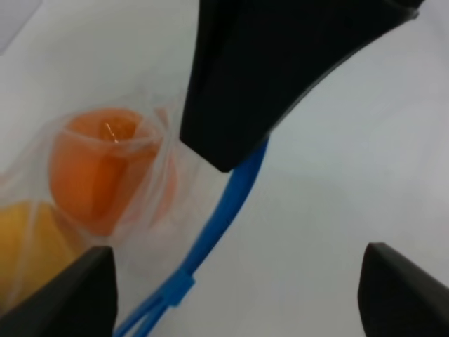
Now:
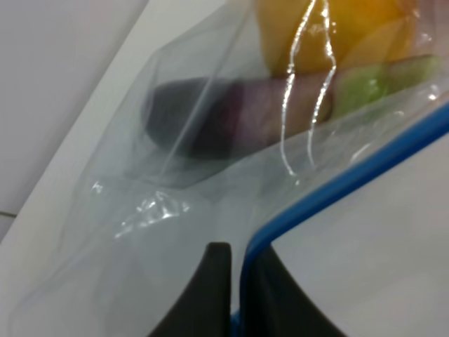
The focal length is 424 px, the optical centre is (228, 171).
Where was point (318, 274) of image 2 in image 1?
out of view
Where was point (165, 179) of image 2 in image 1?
out of view
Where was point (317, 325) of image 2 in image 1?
on the gripper
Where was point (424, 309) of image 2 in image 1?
out of view
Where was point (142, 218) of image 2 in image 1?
out of view
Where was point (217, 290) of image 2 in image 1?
on the gripper
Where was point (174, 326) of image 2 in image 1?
on the gripper
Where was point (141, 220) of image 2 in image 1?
out of view
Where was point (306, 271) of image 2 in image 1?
out of view
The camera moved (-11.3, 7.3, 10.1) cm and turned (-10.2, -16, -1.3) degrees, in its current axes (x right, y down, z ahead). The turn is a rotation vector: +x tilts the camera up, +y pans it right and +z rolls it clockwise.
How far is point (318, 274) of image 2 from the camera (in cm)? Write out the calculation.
Same point in image 1: out of view, so can't triangulate
Depth ≈ 17.7 cm
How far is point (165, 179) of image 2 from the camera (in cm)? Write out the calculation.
Same point in image 1: out of view, so can't triangulate
Depth ≈ 27.6 cm
